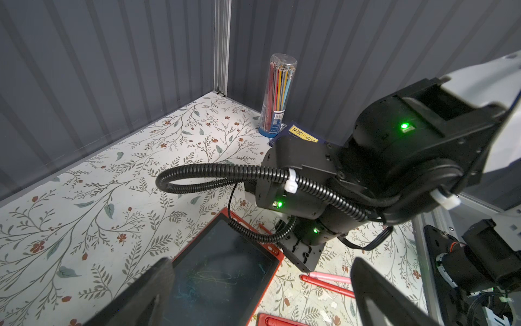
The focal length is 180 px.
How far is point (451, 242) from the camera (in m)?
0.406
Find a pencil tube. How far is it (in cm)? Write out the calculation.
Location: (283, 63)
Edges: (265, 93), (287, 98)
Size in pixels = √((287 − 265)² + (98 − 93)²) = 23 px
Physical size ≈ 6.1 cm
Distance from the camera = focal length × physical size ÷ size in pixels = 180 × 6.1 ÷ 23 = 47.7 cm
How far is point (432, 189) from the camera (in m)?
0.115
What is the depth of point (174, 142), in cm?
47.1
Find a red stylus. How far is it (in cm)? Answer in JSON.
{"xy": [330, 287], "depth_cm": 30.6}
